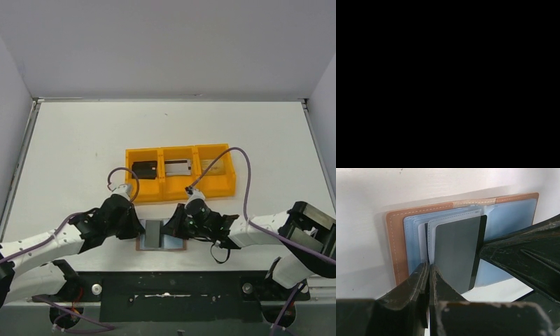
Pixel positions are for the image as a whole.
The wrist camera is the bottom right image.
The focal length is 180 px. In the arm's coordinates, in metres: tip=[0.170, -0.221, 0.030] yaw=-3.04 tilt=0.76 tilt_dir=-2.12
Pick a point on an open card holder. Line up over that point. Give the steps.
Open card holder: at (398, 240)
Where the gripper would land: (417, 257)
Error right in the picture ≈ -0.018 m
Error up in the picture ≈ 0.019 m
Picture right, in the arm's axes = (cos(yaw), sin(yaw)) = (cos(-3.04), sin(-3.04)) = (-0.995, -0.101)
Picture up, in the arm's axes = (-sin(yaw), cos(yaw)) = (0.101, -0.995)
Move = error right * picture right + error up * picture up = -0.018 * (-0.995, -0.101) + 0.019 * (0.101, -0.995) = (0.020, -0.017) m
New position = tip + move = (0.170, -0.221) + (0.020, -0.017) = (0.190, -0.238) m
Distance to move = sqrt(0.020^2 + (-0.017)^2) = 0.026 m
Lined up before the move (within 0.02 m)? 0.026 >= 0.02, so no
